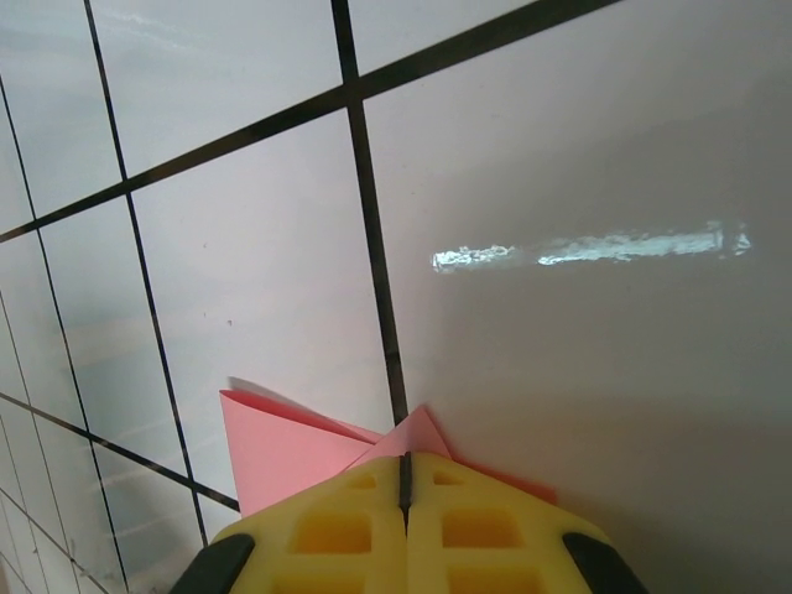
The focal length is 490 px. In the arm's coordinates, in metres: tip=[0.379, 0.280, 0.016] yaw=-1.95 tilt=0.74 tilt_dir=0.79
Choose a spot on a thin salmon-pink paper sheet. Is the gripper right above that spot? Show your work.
Thin salmon-pink paper sheet: pixel (287, 448)
Spot straight below the gripper: (417, 475)
Gap right in the picture ~ -0.039 m
Gap up in the picture ~ -0.007 m (measured parallel to the ground, though from here the point appears above the landing spot)
Picture right, in the arm's axes = (cos(yaw), sin(yaw)) = (cos(-1.95), sin(-1.95)) = (-0.370, -0.929)
Picture up, in the arm's axes = (-sin(yaw), cos(yaw)) = (0.929, -0.370)
Move = gap right * picture right + gap up * picture up = -0.039 * (-0.370, -0.929) + (-0.007) * (0.929, -0.370) = (0.008, 0.039) m
Target = tip + move = (0.379, 0.280) + (0.008, 0.039) = (0.387, 0.319) m
Length of the move = sqrt(0.008**2 + 0.039**2) = 0.040 m
Lined up (within 0.02 m)? 0.040 >= 0.02, so no
